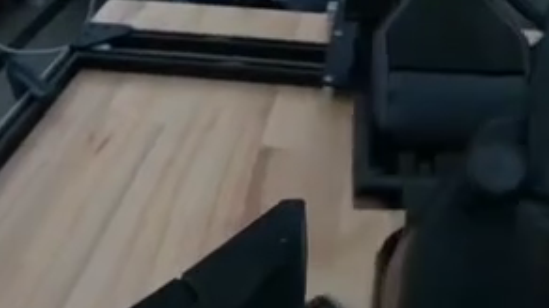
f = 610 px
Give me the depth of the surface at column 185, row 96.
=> approximately 73.7 centimetres
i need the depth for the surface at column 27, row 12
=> approximately 278.4 centimetres
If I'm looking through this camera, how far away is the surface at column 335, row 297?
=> approximately 50.2 centimetres
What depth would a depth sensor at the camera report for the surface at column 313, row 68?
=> approximately 75.4 centimetres
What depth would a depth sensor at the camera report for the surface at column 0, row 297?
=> approximately 52.5 centimetres
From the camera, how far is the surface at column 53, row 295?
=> approximately 52.3 centimetres
